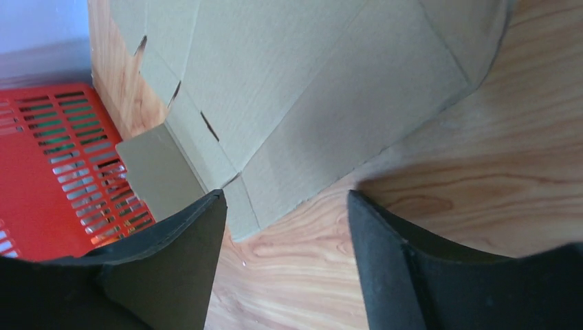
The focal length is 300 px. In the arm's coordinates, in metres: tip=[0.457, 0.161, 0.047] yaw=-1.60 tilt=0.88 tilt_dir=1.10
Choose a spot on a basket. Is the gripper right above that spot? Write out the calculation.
Basket: pixel (71, 207)
Spot straight below the gripper: (317, 176)
Error right in the picture: about -0.392 m
Error up in the picture: about -0.192 m
Picture right, in the arm's axes = (cos(yaw), sin(yaw)) = (cos(-1.60), sin(-1.60)) = (-0.029, -1.000)
Picture up, in the arm's axes = (-sin(yaw), cos(yaw)) = (1.000, -0.029)
Move = error right * picture right + error up * picture up = -0.392 * (-0.029, -1.000) + (-0.192) * (1.000, -0.029) = (-0.181, 0.398) m
Goal = tip + move = (0.457, 0.161) + (-0.181, 0.398) = (0.276, 0.559) m
Distance to move = sqrt((-0.181)^2 + 0.398^2) = 0.437 m
Lined up (within 0.02 m)? 0.437 >= 0.02, so no
